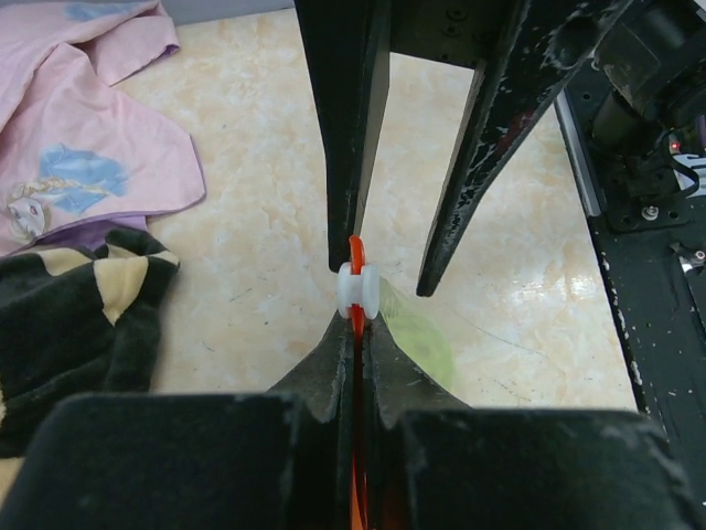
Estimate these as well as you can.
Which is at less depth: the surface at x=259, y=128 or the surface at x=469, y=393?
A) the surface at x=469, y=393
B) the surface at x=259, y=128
A) the surface at x=469, y=393
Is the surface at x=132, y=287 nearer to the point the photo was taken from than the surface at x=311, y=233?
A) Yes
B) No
A) Yes
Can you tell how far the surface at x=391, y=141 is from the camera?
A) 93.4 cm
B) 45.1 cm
B) 45.1 cm
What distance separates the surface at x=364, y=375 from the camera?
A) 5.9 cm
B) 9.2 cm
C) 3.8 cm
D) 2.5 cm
B) 9.2 cm
